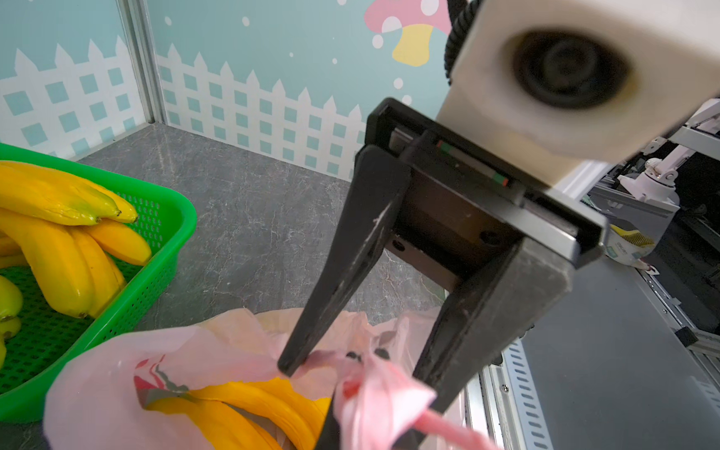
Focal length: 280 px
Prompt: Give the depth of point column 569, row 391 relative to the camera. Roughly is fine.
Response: 41cm.

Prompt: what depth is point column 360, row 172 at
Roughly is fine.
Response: 10cm.

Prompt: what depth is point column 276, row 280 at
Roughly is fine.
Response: 43cm.

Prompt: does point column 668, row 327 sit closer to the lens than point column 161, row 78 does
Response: Yes.

